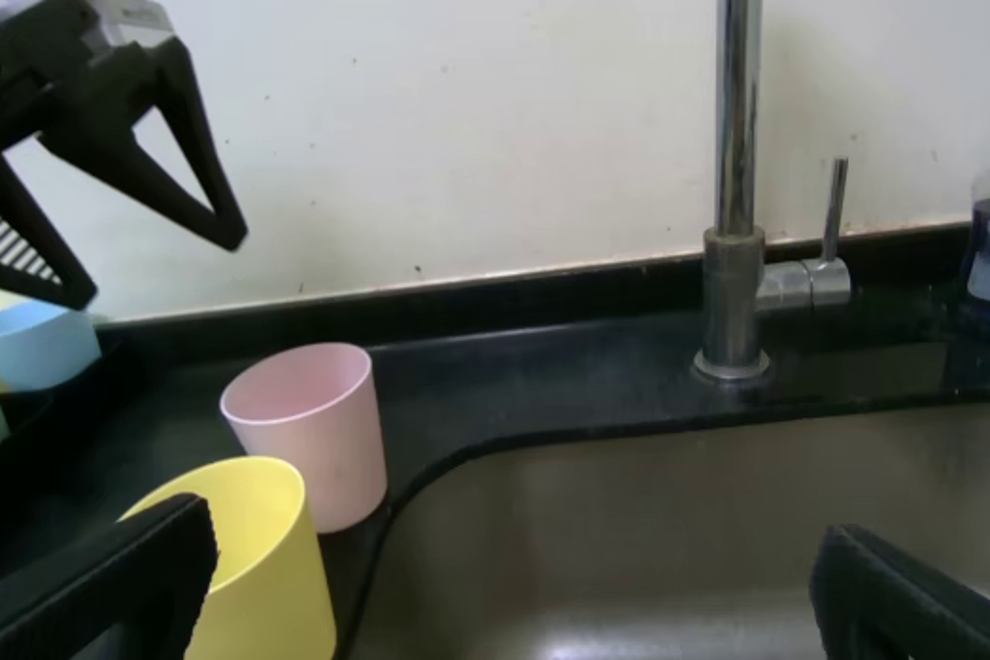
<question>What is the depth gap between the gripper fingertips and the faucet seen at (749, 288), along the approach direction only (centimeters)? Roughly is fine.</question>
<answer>29</answer>
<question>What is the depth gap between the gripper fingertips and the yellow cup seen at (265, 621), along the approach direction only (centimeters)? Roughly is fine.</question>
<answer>7</answer>
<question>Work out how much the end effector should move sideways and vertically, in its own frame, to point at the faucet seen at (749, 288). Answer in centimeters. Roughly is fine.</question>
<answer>right 14, down 9</answer>
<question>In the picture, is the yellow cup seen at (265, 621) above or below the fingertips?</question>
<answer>below</answer>
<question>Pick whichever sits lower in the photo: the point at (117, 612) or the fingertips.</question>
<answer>the point at (117, 612)</answer>
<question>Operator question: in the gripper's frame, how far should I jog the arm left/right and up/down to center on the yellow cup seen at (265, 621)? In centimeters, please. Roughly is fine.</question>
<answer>left 9, down 12</answer>
